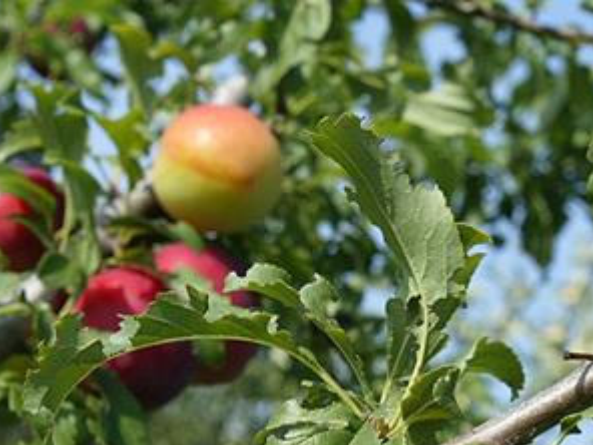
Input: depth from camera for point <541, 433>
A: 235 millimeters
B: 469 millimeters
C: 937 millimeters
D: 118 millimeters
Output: B: 469 millimeters
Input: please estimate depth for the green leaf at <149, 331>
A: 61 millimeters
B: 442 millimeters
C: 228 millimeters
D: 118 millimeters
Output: B: 442 millimeters
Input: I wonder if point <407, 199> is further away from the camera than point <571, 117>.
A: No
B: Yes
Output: A: No
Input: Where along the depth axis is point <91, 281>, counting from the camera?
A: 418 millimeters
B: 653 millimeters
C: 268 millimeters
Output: B: 653 millimeters
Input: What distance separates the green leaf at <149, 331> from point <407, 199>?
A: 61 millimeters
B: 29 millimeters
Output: A: 61 millimeters
